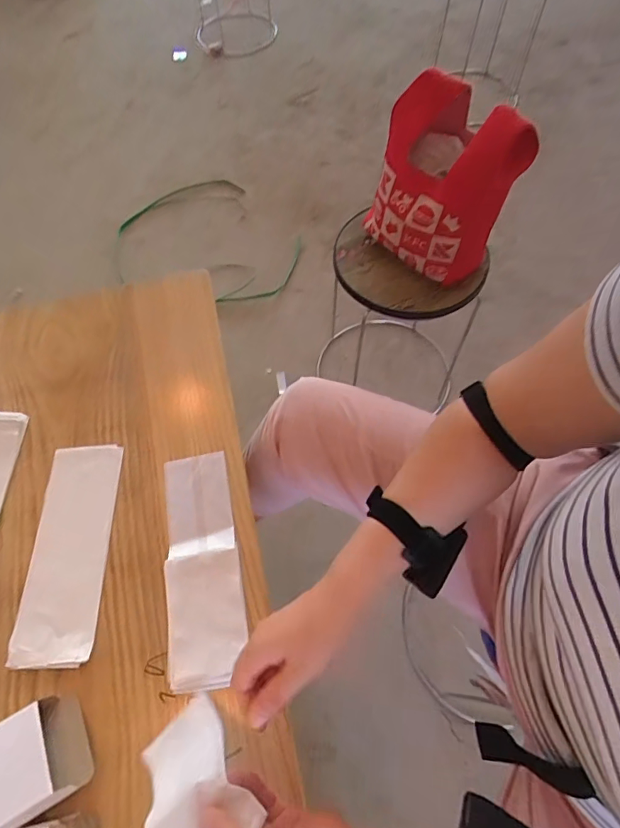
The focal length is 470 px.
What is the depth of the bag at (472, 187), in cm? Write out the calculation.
Endpoints: (508, 105), (421, 275)
Real span ≈ 29.8 cm
Apparent span = √((508 − 421)² + (275 − 105)²) = 191 px
Distance = focal length × real span / apparent span = 470 × 29.8 / 191 = 73.3 cm
